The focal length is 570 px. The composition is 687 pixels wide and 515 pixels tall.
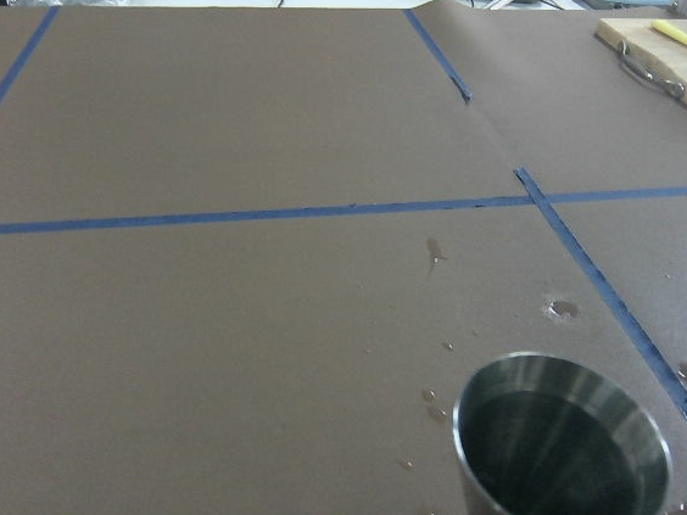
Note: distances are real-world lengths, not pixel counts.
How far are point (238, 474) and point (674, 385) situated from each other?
0.708 ft

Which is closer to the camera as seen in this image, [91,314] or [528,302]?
[91,314]

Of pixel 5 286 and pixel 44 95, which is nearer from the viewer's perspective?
pixel 5 286

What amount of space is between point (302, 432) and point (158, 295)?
11.7 cm

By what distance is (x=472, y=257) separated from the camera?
348mm

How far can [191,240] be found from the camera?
349 mm

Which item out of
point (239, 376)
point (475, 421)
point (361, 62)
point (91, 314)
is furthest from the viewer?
point (361, 62)

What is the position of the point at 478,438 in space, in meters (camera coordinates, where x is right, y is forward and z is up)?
(0.036, 0.151, -0.049)

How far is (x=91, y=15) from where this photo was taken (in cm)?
62.7

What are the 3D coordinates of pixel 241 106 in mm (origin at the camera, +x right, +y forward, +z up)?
(-86, 484, 128)

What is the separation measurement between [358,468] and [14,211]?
27.4 centimetres

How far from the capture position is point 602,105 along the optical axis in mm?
521

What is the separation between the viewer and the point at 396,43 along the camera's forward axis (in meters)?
0.613

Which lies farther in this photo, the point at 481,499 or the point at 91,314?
the point at 91,314

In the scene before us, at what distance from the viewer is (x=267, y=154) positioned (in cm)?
42.8

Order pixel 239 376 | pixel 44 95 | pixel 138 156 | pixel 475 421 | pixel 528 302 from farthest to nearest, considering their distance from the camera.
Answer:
pixel 44 95, pixel 138 156, pixel 528 302, pixel 239 376, pixel 475 421

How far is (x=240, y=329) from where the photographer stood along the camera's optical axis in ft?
0.973

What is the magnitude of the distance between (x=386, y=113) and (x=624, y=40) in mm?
322

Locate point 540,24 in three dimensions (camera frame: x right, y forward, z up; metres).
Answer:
(0.237, 0.680, 0.281)

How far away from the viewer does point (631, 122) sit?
1.633 ft

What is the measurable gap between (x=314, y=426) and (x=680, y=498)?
159mm

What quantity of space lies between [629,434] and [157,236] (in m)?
0.288

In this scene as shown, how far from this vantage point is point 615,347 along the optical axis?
0.976ft
